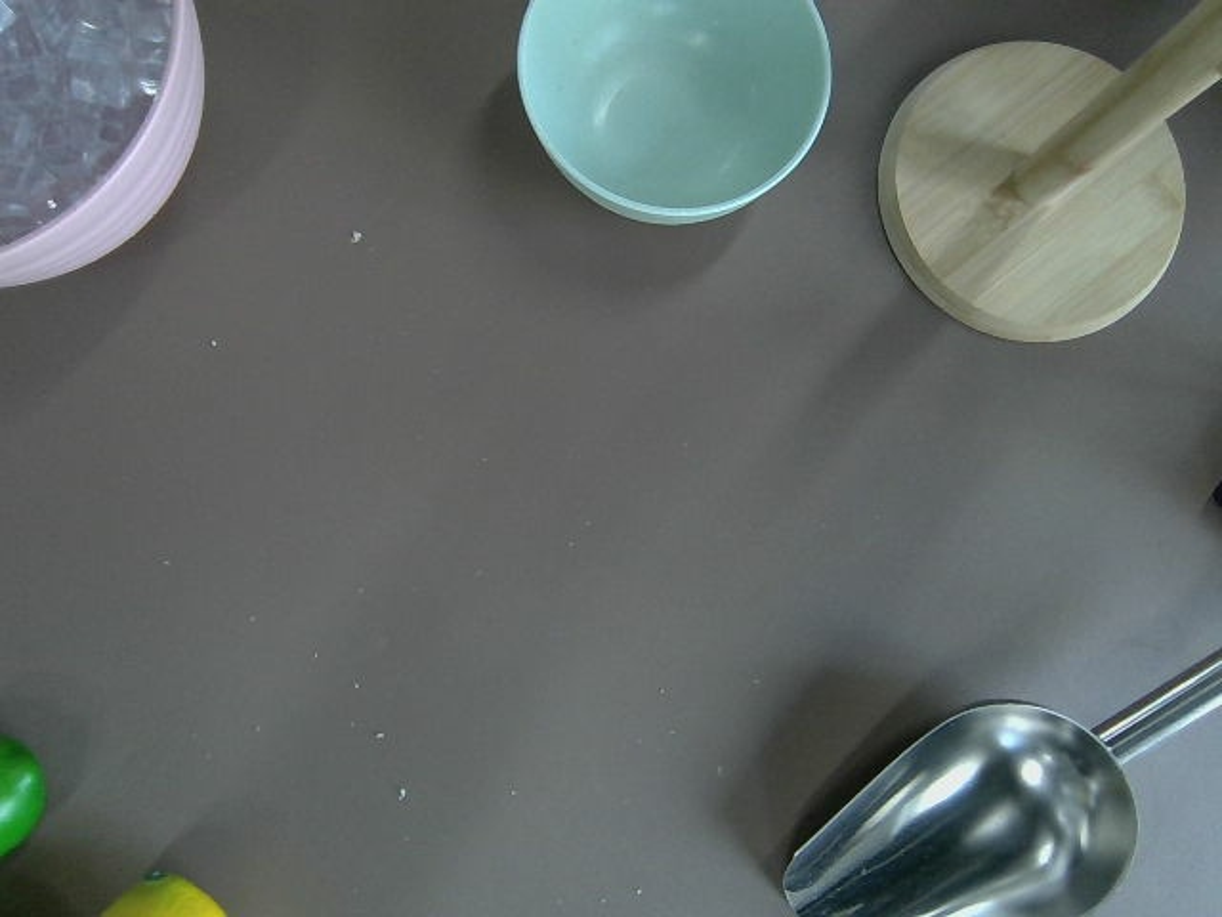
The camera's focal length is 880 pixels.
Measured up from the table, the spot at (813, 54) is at 5.3cm.
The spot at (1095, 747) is 4.3cm above the table.
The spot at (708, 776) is 0.0cm above the table.
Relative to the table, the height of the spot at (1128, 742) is 4.0cm.
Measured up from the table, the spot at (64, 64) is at 5.4cm.
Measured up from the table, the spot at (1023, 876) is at 2.5cm.
